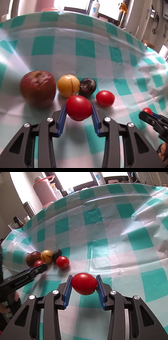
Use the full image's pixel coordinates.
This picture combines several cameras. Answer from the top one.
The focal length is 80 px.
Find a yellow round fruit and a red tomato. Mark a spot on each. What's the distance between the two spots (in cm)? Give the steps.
Yellow round fruit: pixel (68, 85), depth: about 13.7 cm
Red tomato: pixel (78, 108), depth: about 10.0 cm
Offset across the image: about 3.3 cm
Depth offset = 13.7 - 10.0 = 3.7 cm
Straight-line distance = sqrt(offset across the image^2 + depth offset^2) = sqrt(3.3^2 + 3.7^2) = 5.0 cm
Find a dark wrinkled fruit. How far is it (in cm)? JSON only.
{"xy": [87, 87], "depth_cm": 15.9}
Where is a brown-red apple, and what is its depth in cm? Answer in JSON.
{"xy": [38, 88], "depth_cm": 9.9}
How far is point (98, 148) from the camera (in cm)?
10.0
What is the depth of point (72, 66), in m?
0.19
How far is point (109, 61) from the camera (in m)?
0.22
